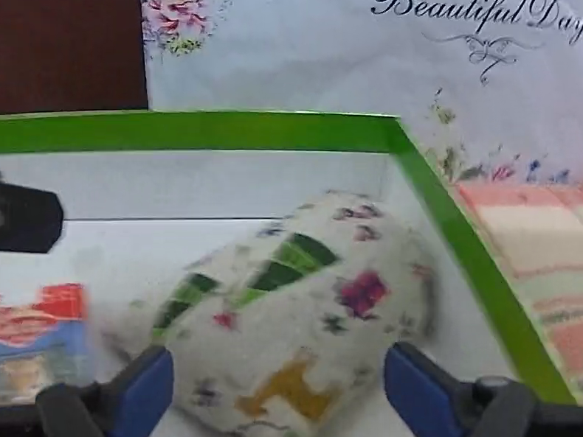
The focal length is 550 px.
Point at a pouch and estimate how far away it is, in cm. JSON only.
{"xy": [301, 313], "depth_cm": 18.8}
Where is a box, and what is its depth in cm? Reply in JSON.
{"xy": [153, 125], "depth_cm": 28.4}
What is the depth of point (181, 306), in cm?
20.2
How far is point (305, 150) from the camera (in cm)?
29.2
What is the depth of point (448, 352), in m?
0.204
